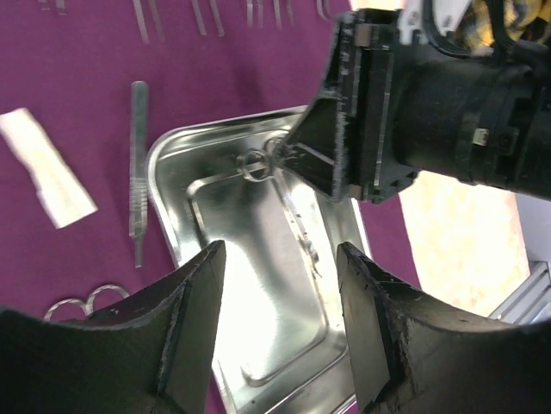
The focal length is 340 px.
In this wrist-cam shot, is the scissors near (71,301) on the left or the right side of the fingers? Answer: Going by the photo, left.
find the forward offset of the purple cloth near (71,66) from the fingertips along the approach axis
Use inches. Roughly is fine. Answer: Something like 5 in.
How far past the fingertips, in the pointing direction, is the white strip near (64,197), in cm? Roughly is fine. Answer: About 6 cm.
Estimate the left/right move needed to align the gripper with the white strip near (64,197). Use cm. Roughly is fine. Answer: Maybe 14 cm left.
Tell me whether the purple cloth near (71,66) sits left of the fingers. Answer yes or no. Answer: yes
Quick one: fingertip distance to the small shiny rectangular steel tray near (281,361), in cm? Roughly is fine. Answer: The fingertips are 18 cm from the small shiny rectangular steel tray near (281,361).
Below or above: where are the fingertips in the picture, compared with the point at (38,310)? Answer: The fingertips appear above the point at (38,310) in the picture.
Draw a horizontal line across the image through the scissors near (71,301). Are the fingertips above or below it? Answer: In the image, the fingertips are above the scissors near (71,301).
